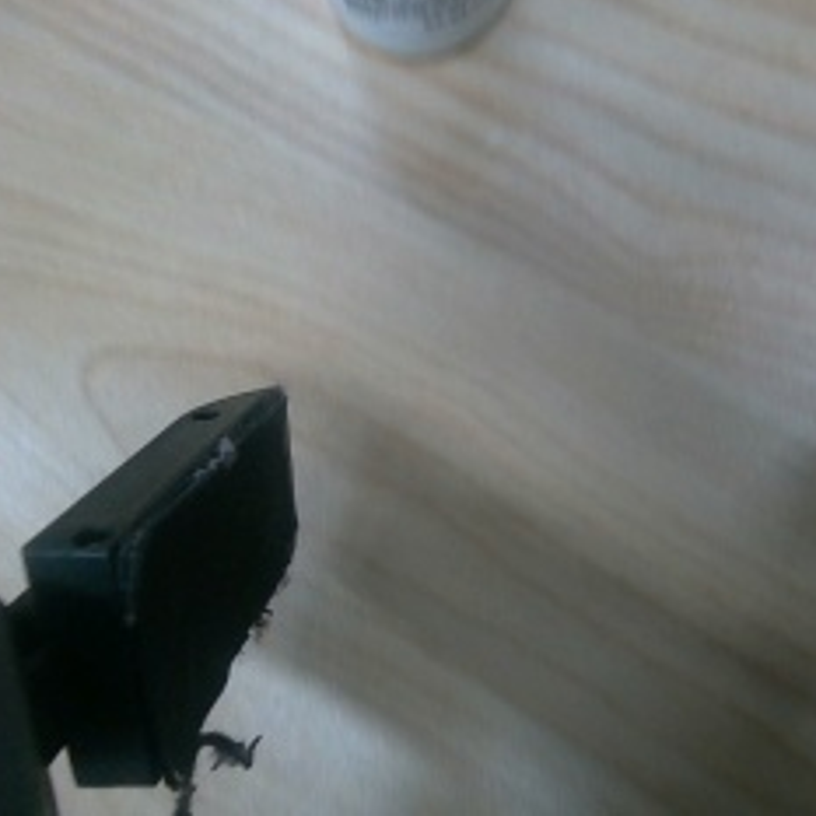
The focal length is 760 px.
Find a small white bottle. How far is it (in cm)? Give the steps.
Location: (415, 15)
Edges: (341, 15), (499, 15)
Size in pixels = 499 - 341 = 158 px
Actual size ~ 2.6 cm
Distance from the camera = focal length * actual size / size in pixels = 760 * 2.6 / 158 = 12.5 cm
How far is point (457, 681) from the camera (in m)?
0.106
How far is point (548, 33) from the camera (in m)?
0.124
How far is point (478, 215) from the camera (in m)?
0.119
